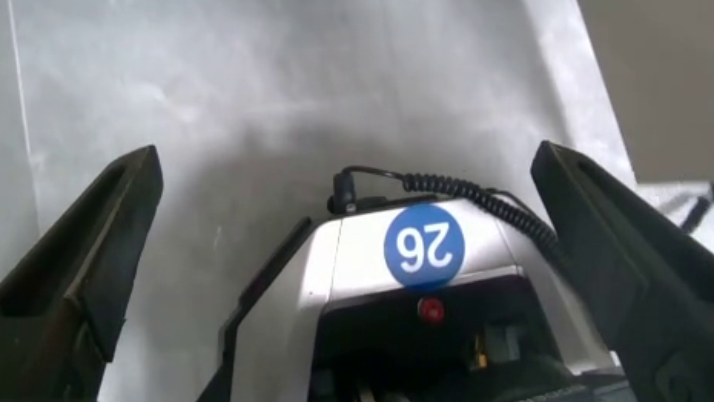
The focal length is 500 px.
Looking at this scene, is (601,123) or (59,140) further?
(601,123)

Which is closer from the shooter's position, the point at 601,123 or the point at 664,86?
the point at 664,86

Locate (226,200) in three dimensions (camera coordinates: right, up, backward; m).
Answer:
(-0.194, 0.001, -0.722)

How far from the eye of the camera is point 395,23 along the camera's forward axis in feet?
2.51

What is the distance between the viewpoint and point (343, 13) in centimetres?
73.9

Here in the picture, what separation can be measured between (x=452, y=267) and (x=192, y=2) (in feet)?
1.63

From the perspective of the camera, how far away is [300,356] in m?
0.53

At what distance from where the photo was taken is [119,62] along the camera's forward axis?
0.66 metres

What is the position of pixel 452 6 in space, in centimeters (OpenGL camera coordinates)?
(14.8, 30.7, -79.3)

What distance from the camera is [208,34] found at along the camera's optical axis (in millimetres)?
685

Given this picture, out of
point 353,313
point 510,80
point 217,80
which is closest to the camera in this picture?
point 353,313

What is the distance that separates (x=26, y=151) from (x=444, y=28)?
63.9cm

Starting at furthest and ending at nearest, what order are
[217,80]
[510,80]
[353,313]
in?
1. [510,80]
2. [217,80]
3. [353,313]

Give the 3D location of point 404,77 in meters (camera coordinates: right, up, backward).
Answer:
(0.072, 0.193, -0.783)

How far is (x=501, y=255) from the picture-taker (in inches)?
23.14

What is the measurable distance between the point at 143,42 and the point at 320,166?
30.8 centimetres

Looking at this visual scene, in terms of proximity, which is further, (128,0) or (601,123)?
(601,123)

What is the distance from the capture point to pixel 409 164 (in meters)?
0.81

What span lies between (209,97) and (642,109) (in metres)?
0.64

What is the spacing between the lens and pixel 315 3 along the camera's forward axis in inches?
28.53

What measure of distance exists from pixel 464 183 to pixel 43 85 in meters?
0.57

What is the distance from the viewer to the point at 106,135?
2.193 feet

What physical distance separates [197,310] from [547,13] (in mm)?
739
